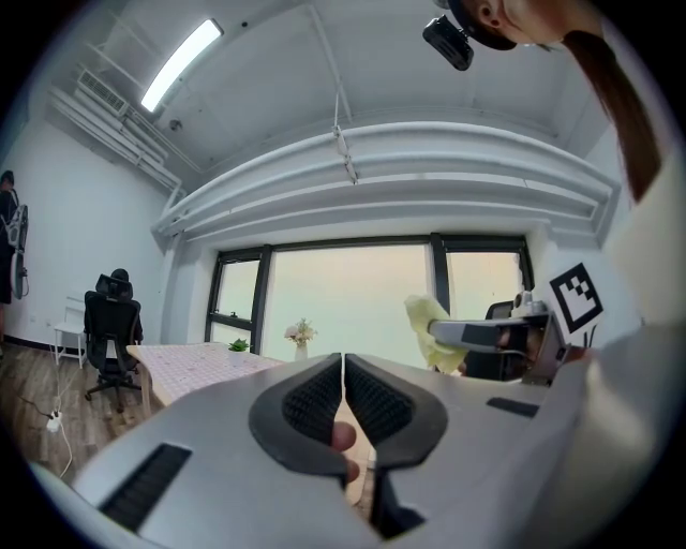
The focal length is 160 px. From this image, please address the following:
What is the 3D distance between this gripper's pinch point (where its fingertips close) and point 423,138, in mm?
1074

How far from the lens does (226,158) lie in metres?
1.981

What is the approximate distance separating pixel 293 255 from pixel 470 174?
1.724 meters

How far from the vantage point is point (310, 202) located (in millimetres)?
1354

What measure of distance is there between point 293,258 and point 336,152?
1.150 m

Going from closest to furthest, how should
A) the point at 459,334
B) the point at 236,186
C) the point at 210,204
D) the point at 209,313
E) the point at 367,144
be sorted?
the point at 459,334 → the point at 367,144 → the point at 236,186 → the point at 210,204 → the point at 209,313

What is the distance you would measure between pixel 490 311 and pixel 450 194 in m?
0.880

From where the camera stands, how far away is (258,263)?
1811 millimetres

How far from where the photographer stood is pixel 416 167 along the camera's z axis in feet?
2.878

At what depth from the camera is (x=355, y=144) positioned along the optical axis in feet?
2.550

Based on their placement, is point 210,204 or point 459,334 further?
point 210,204

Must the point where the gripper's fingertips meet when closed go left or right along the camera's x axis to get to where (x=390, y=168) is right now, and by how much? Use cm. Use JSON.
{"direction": "right", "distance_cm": 30.3}

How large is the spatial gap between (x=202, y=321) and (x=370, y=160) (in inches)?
103.34

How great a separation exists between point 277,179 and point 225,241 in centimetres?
114.1

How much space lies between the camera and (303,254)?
1681mm

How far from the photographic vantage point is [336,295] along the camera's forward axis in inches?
57.83

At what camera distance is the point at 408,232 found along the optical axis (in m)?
1.298

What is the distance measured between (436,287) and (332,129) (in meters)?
1.268

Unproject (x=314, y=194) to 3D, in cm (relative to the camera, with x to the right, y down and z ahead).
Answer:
(-23.3, -67.4, 126.3)

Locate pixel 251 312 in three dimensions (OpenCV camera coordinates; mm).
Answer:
(-1066, 436, 1735)

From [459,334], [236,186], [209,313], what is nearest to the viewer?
[459,334]

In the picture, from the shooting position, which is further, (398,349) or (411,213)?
(398,349)

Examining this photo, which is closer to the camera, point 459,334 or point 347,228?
point 459,334

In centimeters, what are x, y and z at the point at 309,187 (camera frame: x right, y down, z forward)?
(-25.1, -66.7, 112.6)

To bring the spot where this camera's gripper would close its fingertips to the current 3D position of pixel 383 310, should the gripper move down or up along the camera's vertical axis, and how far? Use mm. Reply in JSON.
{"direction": "down", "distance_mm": 240}

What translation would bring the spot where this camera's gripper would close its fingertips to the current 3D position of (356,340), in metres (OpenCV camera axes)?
(0.109, 0.499, 1.210)

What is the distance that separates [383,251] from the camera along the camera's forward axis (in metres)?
1.434
